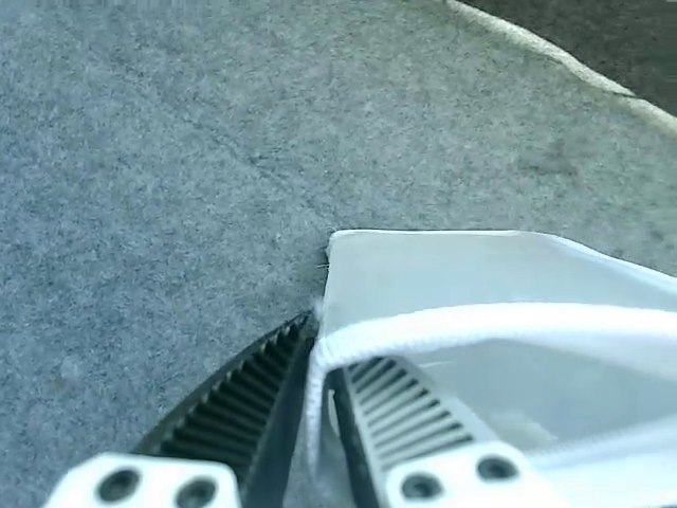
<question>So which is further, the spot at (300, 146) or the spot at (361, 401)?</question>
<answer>spot at (300, 146)</answer>
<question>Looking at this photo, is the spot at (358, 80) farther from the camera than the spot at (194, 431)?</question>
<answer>yes</answer>
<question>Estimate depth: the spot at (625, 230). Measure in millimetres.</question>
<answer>296</answer>
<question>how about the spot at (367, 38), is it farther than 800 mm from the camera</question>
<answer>no</answer>
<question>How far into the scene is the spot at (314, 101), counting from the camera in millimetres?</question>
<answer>320</answer>
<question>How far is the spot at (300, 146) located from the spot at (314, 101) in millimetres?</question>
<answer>35</answer>
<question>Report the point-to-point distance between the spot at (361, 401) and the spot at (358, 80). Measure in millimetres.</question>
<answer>269</answer>
